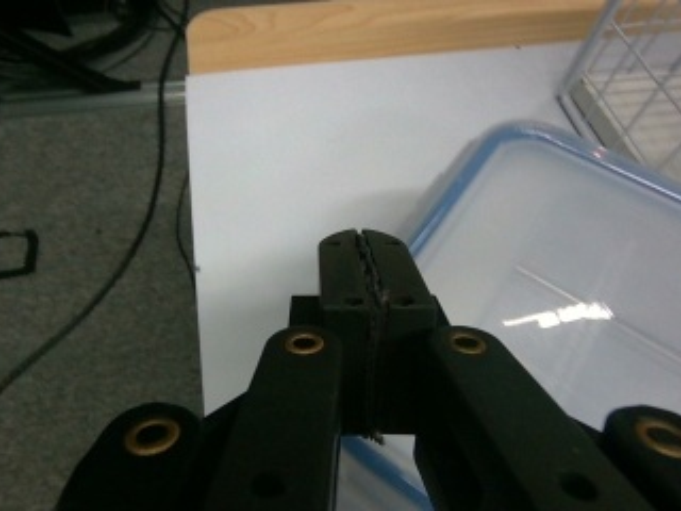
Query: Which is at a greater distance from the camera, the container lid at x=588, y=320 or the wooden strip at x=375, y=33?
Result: wooden strip
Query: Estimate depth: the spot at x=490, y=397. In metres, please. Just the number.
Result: 0.063
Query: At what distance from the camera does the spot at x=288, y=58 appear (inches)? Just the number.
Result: 11.3
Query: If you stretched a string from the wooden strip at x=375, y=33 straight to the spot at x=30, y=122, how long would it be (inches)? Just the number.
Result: 42.7
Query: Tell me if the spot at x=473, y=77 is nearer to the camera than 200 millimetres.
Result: no
